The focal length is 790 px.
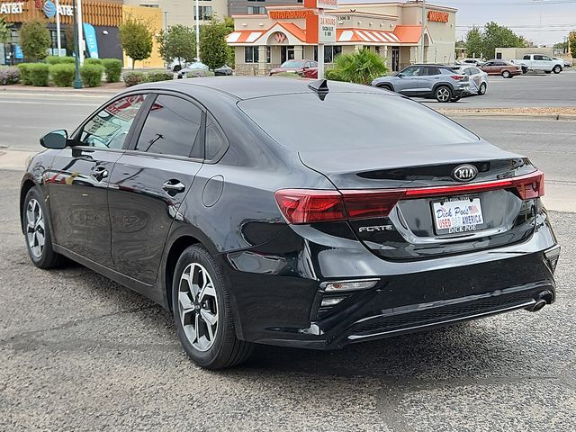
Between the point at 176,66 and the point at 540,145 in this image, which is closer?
the point at 540,145

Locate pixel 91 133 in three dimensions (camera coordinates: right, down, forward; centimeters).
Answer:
(-147, -62, 590)

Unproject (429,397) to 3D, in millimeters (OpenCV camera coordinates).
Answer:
(714, 913, 3967)

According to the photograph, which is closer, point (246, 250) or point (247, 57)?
point (246, 250)

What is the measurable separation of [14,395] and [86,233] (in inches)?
67.5

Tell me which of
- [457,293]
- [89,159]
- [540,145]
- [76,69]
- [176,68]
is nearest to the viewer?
[457,293]

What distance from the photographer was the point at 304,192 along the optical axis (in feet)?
12.4

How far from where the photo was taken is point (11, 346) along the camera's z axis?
479 centimetres

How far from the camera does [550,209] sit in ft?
28.7

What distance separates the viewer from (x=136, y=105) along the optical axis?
17.6ft

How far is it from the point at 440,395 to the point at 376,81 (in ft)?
92.7

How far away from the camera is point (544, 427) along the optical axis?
364cm

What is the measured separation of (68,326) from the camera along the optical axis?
5.16 meters

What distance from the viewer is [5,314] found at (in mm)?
5410

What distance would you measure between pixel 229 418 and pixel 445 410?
104 cm

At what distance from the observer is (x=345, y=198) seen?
3.72m

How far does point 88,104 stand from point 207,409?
2623 cm

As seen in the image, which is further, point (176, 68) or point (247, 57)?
point (247, 57)

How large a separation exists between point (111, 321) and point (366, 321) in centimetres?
216

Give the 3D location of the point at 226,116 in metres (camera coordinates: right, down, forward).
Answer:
(-0.35, -0.57, 4.49)

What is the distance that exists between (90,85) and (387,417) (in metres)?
41.8

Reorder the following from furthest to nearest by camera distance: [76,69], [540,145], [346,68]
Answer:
1. [76,69]
2. [346,68]
3. [540,145]

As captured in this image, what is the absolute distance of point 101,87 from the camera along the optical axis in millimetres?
42812
